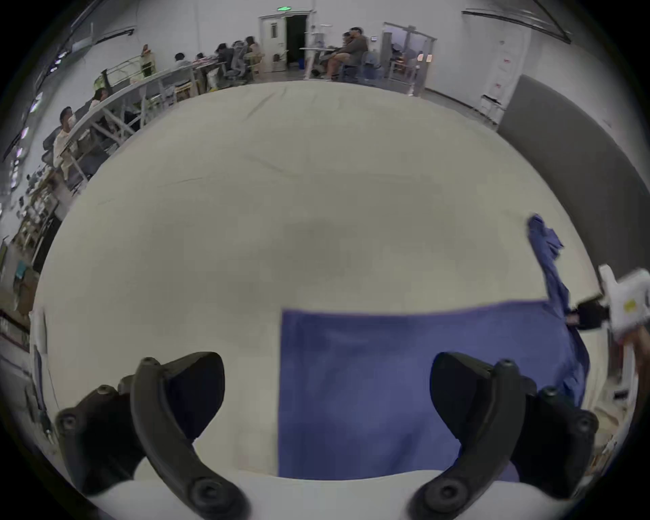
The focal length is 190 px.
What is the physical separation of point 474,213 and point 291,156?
299 mm

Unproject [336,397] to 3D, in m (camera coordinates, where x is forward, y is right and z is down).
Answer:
(0.122, 0.008, 0.104)

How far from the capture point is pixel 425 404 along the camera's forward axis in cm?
11.9

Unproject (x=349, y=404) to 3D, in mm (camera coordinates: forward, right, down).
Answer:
(120, 18, 109)

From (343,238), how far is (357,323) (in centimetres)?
8.6

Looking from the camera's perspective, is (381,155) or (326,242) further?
(381,155)

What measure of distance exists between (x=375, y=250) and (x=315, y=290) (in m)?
0.073

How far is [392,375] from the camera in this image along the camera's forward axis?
0.132 meters

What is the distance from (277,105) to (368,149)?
341 mm

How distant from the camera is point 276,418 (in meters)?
0.110

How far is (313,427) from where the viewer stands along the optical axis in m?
0.108

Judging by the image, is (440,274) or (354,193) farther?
(354,193)

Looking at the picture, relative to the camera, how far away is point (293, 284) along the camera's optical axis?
166 mm

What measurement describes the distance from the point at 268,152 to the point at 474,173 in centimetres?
41.4

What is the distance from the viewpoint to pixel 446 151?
1.114 feet

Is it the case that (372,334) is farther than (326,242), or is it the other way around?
(326,242)

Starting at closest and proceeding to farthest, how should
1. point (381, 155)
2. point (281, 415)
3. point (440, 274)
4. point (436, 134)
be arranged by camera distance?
point (281, 415) → point (440, 274) → point (381, 155) → point (436, 134)

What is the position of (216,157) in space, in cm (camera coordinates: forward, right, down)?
(26.6, -18.6, -17.6)

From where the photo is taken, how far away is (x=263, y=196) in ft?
0.717

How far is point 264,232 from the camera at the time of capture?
0.192m

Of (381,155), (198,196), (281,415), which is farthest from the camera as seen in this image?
(381,155)

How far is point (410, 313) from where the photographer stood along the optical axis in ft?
0.521

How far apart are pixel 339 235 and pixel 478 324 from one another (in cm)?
17.8
